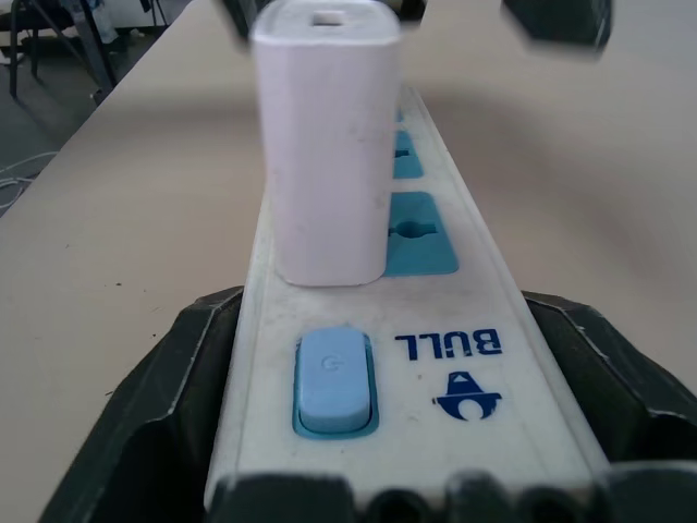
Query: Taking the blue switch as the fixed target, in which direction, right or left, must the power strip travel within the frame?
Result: left
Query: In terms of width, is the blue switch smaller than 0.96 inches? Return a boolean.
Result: True
